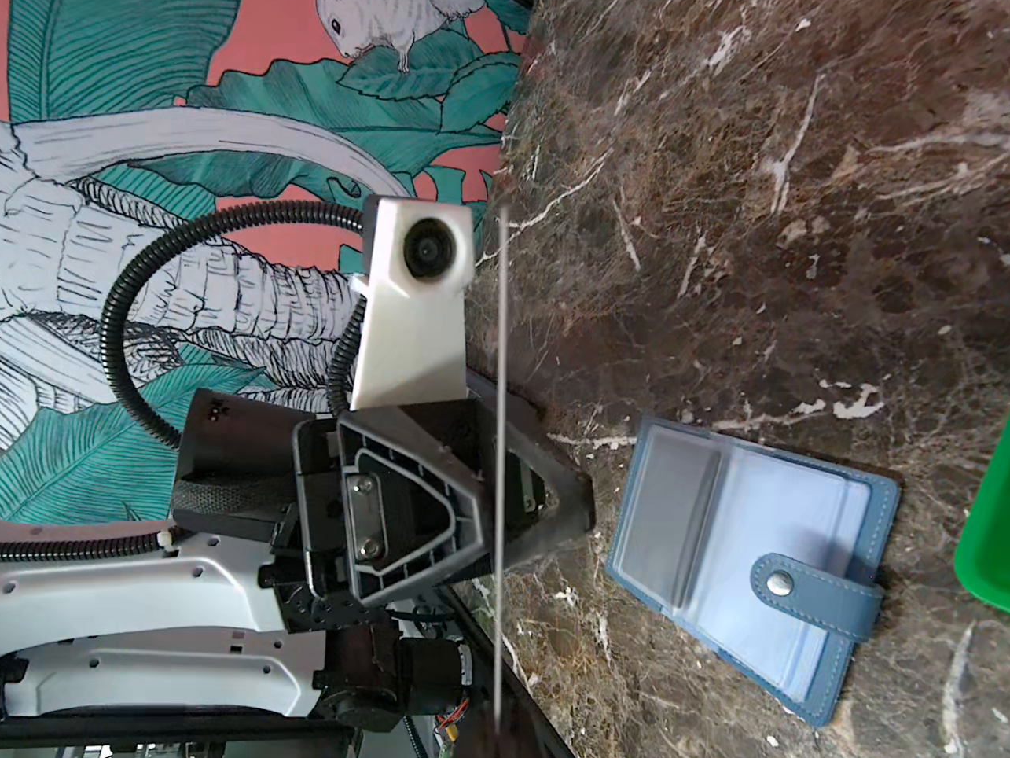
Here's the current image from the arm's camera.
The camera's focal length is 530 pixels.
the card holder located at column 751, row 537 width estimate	0.101 m.
